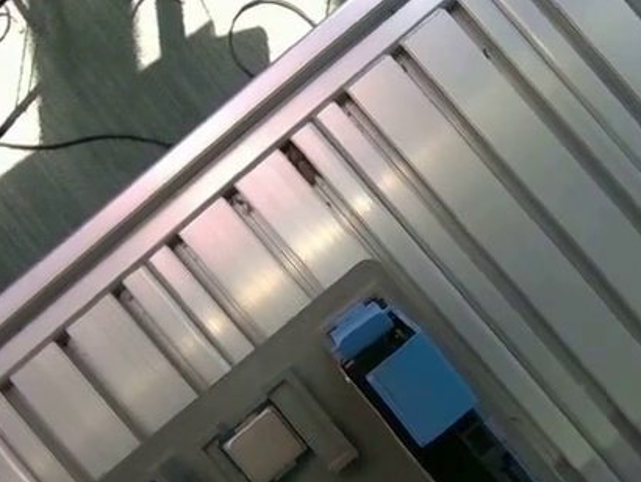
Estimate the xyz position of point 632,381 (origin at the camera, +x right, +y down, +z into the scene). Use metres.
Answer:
(0.169, 0.076, 0.317)

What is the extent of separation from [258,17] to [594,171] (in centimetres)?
100.7

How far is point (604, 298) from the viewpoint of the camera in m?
0.32

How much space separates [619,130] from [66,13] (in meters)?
1.18

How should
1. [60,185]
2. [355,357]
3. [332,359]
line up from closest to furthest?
[355,357] → [332,359] → [60,185]

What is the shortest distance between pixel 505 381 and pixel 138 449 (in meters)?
0.20

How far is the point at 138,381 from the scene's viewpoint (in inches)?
13.37

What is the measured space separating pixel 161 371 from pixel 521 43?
26.6 centimetres

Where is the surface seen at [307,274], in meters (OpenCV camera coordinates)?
(-0.007, 0.019, 0.339)

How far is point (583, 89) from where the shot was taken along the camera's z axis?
0.34 metres

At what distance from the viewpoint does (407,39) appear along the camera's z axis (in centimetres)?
34.5

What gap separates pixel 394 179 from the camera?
339 mm

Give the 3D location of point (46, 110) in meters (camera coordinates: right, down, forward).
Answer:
(-0.516, -0.245, 1.234)

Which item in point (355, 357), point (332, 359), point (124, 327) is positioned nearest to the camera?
point (355, 357)

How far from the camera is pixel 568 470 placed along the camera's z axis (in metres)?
0.32

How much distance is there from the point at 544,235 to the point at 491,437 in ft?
0.59

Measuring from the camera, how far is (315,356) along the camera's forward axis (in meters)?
0.32

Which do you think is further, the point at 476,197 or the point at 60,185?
the point at 60,185

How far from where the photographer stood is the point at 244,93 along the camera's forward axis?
34.8 cm

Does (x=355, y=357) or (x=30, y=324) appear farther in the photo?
(x=30, y=324)

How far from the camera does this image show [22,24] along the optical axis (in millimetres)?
1249
